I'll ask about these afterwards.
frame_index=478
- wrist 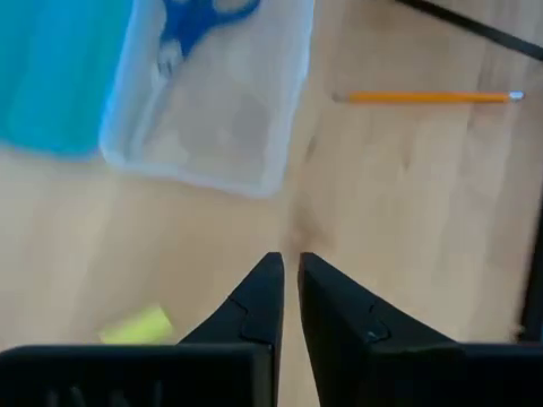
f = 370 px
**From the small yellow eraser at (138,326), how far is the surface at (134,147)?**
0.140m.

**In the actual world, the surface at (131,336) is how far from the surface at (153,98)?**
0.187m.

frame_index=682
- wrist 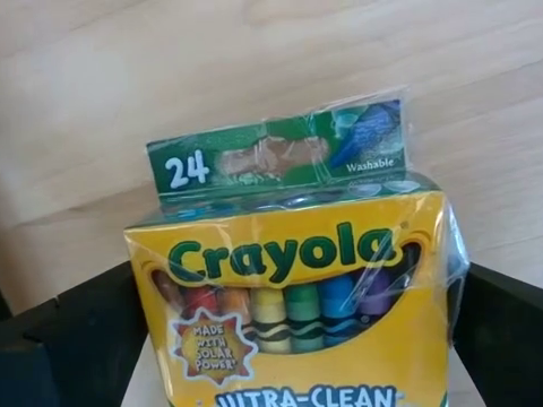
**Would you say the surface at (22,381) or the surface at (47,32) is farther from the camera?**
The surface at (47,32).

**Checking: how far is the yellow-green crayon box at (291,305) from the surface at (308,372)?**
0.018m.

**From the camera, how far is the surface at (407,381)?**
0.086m.

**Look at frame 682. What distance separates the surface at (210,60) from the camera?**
0.103m.

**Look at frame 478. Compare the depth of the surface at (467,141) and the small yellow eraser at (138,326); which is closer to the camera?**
The small yellow eraser at (138,326).

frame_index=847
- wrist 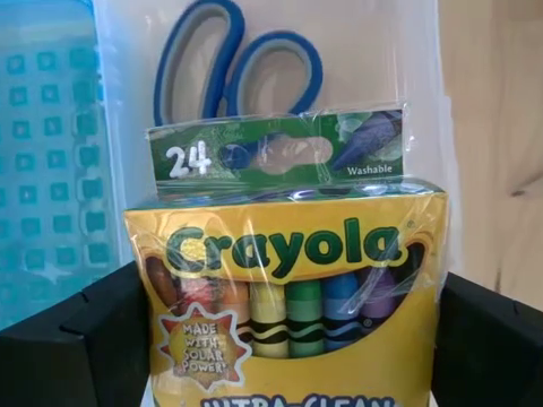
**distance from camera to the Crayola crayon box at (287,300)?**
0.079m.

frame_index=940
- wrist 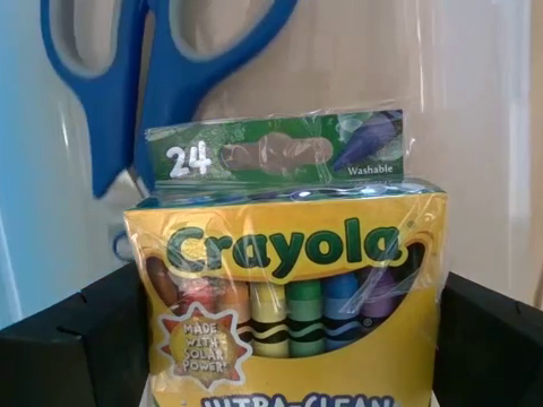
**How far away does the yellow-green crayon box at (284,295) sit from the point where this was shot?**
0.078m.

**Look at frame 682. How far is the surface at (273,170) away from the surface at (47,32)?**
0.076m.

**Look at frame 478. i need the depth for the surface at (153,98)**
0.287m.

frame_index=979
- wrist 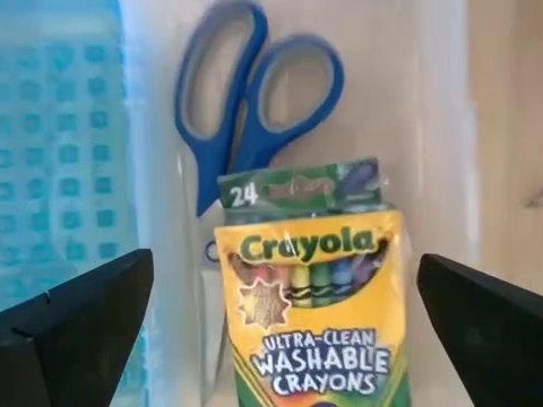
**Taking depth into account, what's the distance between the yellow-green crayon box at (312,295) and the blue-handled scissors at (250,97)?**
0.094m.

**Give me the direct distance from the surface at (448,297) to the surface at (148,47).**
0.159m.

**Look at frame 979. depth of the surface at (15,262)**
0.184m.

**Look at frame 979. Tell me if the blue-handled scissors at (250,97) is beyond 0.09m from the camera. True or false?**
True.

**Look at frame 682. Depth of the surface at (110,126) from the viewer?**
0.108m.

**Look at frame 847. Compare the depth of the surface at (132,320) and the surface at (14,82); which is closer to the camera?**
The surface at (132,320).

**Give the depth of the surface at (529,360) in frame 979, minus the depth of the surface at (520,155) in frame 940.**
-0.057m.

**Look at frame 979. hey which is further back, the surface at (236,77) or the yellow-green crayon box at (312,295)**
The surface at (236,77).

